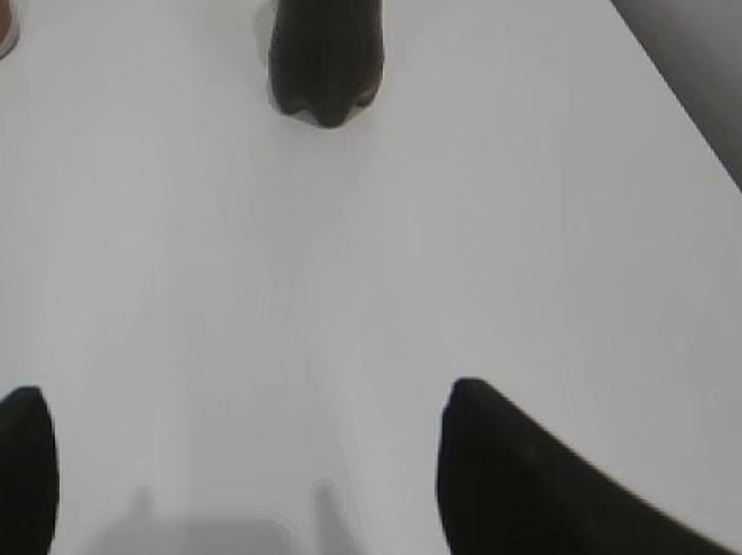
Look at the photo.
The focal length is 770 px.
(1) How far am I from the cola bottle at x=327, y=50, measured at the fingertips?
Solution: 29.0 cm
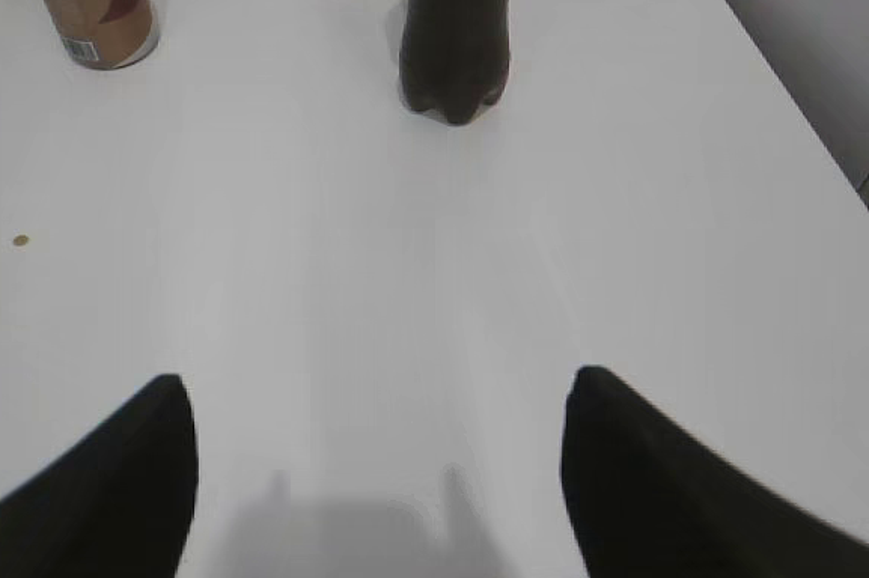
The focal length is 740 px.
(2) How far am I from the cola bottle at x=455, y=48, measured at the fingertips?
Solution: 28.9 cm
